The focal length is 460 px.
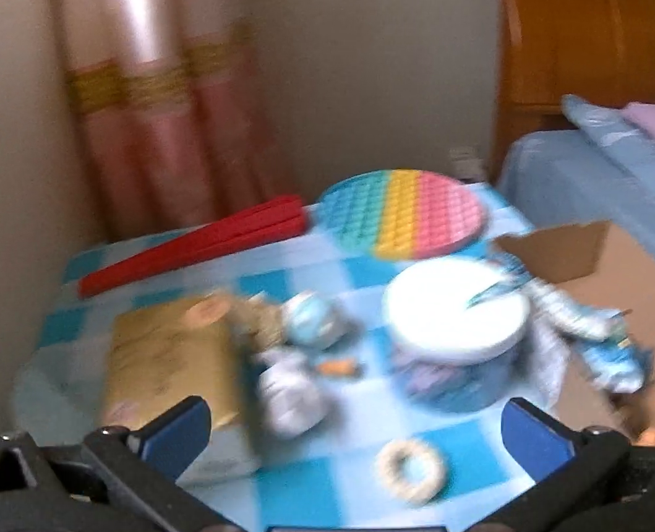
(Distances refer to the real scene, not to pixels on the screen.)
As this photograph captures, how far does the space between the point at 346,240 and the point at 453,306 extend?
0.209 metres

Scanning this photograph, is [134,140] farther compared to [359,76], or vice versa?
[359,76]

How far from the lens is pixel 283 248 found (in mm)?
517

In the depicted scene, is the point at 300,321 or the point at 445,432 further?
the point at 300,321

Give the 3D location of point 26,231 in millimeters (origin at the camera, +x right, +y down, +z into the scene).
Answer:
(-334, -43, 432)

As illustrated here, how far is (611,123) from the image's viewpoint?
0.944 meters

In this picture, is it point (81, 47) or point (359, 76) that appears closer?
point (81, 47)

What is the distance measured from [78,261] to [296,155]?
80.8 cm

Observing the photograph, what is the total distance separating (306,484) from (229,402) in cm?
7.6

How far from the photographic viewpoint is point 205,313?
13.16 inches

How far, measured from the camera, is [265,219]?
529 mm

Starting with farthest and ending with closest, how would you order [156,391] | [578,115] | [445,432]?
1. [578,115]
2. [445,432]
3. [156,391]

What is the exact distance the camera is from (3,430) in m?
0.310

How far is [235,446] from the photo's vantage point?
264 mm

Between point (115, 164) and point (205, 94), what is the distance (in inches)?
6.67

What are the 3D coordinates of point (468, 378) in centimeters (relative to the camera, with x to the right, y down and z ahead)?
(9.3, 7.4, 29.0)

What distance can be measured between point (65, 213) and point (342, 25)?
33.53 inches

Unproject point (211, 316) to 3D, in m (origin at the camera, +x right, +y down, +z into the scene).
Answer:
(-0.085, 0.036, 0.330)

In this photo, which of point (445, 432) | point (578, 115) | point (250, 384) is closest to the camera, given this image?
point (445, 432)

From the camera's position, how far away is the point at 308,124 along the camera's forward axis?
1.207 metres

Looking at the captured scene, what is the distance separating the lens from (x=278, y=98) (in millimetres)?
1151

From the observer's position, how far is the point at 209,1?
0.569 metres

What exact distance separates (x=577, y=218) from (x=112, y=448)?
3.306 ft
